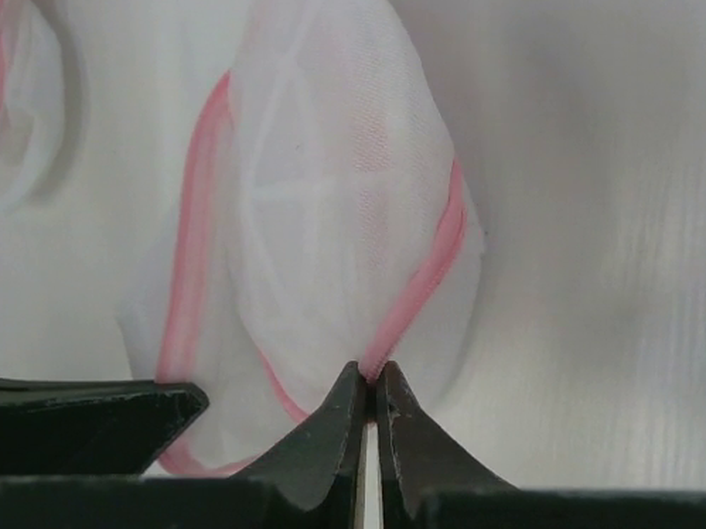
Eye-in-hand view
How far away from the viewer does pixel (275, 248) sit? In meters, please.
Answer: That's 0.174 meters.
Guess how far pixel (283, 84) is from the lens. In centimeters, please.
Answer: About 17.1 centimeters.
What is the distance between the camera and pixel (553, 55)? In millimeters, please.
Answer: It's 187 millimeters away.
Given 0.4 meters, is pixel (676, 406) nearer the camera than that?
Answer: Yes.
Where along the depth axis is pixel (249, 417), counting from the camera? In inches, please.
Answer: About 9.6 inches from the camera.
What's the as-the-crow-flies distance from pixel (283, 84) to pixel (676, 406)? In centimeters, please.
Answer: Close to 15.9 centimeters.
